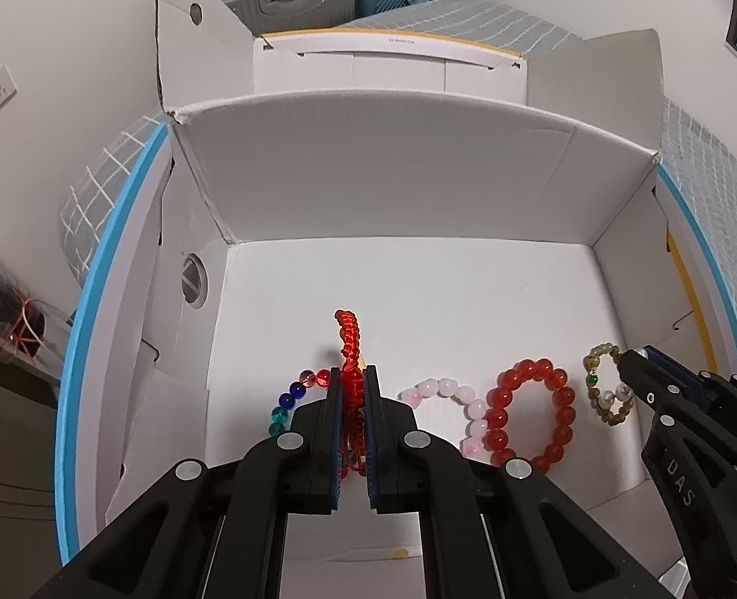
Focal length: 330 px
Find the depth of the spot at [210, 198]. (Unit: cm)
Approx. 19.0 centimetres.
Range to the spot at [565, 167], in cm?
Approx. 18.0 centimetres.
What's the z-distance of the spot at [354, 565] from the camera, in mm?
Approx. 143 millimetres.
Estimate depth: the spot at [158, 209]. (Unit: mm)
Approx. 131 millimetres.
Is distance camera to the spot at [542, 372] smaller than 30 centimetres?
Yep.
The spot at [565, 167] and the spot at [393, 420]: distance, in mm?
Approx. 201 millimetres.
